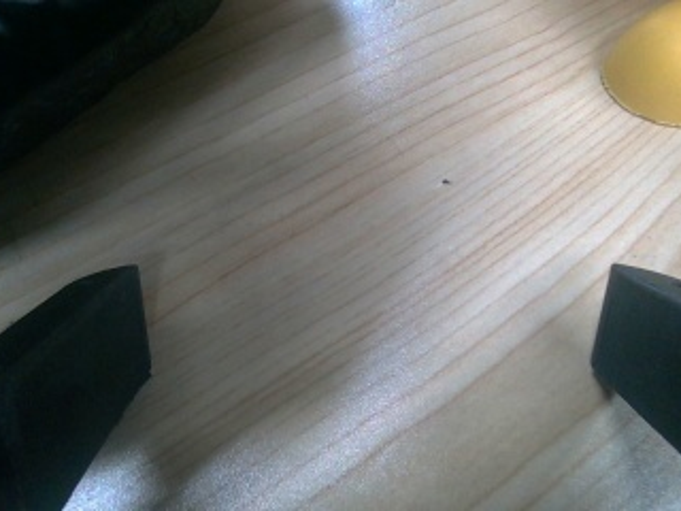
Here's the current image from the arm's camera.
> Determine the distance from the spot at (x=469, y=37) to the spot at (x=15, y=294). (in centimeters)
About 14.4 centimeters
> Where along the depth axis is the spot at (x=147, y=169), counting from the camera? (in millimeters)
About 119 millimeters
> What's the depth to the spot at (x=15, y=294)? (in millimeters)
About 103 millimeters
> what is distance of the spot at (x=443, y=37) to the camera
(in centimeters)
About 14.4 centimeters
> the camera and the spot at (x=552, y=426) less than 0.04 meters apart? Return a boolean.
False
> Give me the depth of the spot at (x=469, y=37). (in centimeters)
About 14.4 centimeters
